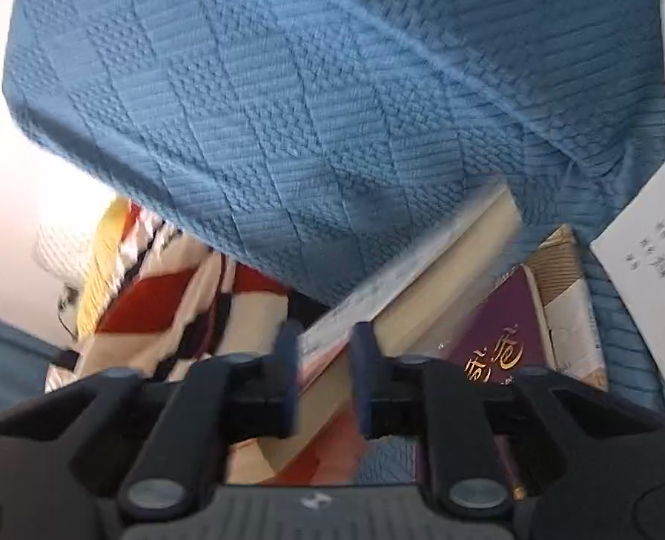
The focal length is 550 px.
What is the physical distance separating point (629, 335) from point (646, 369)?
0.03 m

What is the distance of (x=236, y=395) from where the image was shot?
3.67 inches

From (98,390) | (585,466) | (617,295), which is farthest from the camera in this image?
(617,295)

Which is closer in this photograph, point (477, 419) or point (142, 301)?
point (477, 419)

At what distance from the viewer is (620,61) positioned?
0.33 metres

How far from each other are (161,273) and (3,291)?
1867 mm

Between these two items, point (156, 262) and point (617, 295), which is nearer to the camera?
point (617, 295)

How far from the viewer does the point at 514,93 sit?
35.5 centimetres

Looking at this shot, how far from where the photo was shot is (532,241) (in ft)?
1.45

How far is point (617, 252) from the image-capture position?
34.3 centimetres

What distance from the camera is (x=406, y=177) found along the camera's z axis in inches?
19.44

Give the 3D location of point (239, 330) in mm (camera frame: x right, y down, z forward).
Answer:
(-107, 70, 629)

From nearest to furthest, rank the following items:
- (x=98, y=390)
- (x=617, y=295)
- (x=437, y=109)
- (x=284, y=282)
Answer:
(x=98, y=390)
(x=617, y=295)
(x=437, y=109)
(x=284, y=282)

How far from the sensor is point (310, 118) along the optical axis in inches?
18.05

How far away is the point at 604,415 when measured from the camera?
7.7cm

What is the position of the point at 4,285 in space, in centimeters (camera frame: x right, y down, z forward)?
(-144.0, 10.6, 212.2)

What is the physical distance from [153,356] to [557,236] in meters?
0.53

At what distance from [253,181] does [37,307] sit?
2.11 m

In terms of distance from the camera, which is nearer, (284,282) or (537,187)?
(537,187)

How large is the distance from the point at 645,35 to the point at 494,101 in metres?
0.13

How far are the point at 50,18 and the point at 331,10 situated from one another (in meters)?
0.27

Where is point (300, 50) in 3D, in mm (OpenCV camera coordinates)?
(-25, -171, 405)

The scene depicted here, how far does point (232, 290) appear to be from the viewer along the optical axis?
0.66 meters
